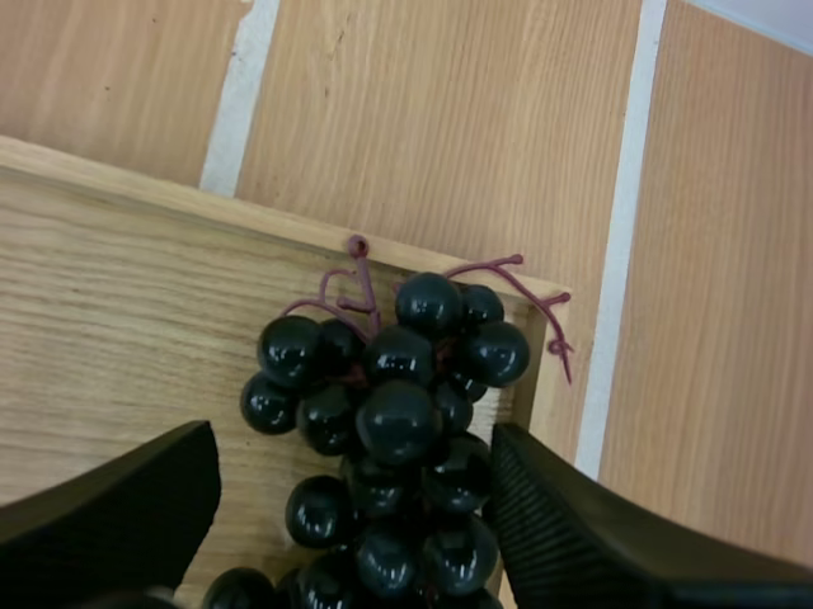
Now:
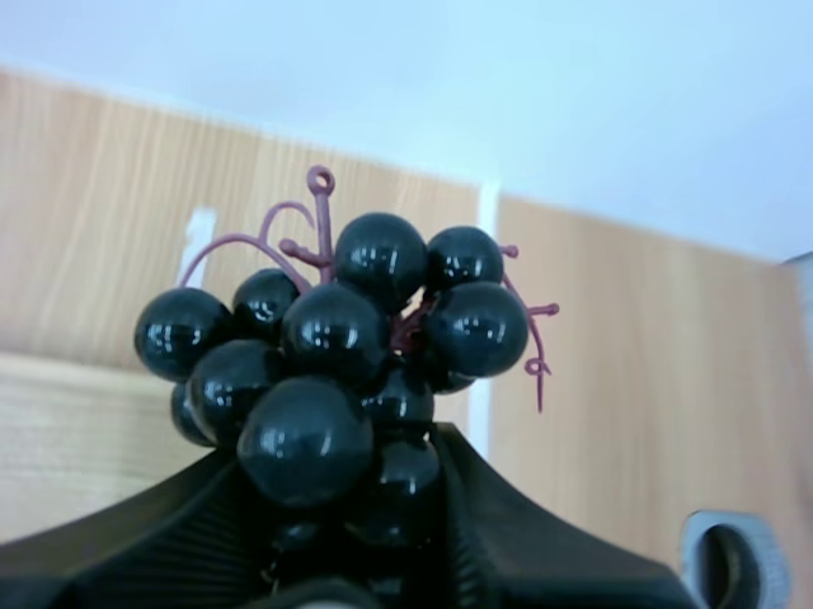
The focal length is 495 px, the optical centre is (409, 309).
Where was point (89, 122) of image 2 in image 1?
out of view
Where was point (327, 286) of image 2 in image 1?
on the gripper
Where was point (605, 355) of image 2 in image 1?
[777, 240]
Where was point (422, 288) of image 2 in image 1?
moved
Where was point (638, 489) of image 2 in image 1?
[791, 410]
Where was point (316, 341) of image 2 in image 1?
moved
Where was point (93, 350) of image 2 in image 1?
[116, 151]
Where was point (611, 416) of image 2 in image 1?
[773, 318]
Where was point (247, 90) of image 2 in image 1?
out of view
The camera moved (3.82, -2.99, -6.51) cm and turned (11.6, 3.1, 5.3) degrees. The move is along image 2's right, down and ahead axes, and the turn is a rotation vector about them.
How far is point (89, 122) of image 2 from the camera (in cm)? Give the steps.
In image 1: out of view, so can't triangulate
Depth by eye ≈ 25.9 cm
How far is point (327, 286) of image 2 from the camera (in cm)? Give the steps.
In image 1: it moves with the camera, so can't triangulate
Depth by eye ≈ 9.5 cm
